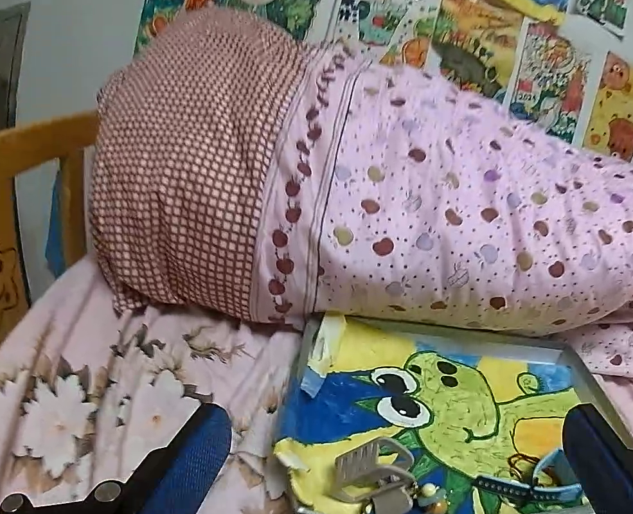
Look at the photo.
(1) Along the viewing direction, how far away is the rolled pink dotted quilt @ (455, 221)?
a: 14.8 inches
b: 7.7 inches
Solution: a: 14.8 inches
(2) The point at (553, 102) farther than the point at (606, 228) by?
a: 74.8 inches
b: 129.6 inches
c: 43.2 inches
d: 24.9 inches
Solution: d: 24.9 inches
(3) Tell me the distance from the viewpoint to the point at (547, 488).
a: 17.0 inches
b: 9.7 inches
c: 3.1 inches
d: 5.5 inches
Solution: b: 9.7 inches
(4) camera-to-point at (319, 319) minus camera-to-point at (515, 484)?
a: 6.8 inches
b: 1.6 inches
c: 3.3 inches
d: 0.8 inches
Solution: a: 6.8 inches
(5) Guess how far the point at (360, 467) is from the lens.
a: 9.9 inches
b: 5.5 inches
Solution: a: 9.9 inches
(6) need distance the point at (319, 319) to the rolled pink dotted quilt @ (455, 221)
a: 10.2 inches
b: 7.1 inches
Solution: b: 7.1 inches
